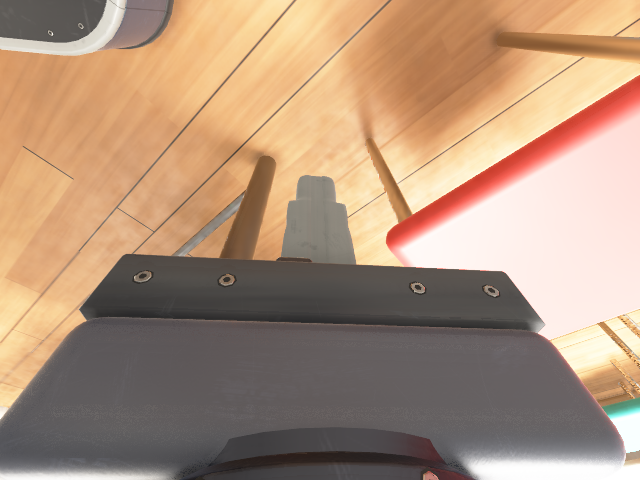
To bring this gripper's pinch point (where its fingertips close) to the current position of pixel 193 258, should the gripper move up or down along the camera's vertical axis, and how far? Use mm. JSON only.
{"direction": "down", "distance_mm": 34}

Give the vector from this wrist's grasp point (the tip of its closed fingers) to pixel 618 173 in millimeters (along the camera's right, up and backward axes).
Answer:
(359, 51, -168)

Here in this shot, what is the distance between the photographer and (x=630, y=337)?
1.431 metres

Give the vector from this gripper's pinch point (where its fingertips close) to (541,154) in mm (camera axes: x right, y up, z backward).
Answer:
(262, 72, -162)

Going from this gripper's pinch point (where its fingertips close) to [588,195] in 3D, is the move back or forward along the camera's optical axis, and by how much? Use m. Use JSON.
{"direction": "forward", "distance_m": 0.186}

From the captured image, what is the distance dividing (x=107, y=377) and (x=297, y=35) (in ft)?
2.483

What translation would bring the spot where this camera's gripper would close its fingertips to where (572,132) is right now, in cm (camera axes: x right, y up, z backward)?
(28.6, 9.2, -14.9)

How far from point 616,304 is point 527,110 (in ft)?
1.719

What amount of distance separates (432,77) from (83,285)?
4.675ft

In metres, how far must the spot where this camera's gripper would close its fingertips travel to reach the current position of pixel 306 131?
0.655

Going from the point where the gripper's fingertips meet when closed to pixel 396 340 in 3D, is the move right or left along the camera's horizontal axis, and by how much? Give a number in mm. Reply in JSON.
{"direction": "right", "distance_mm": 20}

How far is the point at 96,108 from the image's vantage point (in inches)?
28.01

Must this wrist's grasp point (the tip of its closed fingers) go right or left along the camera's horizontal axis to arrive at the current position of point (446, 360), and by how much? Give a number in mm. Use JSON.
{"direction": "right", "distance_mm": 29}

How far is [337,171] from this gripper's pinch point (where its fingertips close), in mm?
696

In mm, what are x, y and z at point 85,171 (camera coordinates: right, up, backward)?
(-691, 202, -815)

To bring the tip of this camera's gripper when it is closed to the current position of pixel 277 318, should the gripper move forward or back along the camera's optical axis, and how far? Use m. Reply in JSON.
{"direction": "back", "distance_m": 0.097}

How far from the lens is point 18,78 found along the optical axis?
667 mm

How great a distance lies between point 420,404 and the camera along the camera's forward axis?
0.050 m

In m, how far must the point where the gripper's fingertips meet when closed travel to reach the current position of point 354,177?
0.711

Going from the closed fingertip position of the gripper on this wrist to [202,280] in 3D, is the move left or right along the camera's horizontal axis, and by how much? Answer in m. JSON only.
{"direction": "left", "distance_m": 0.027}
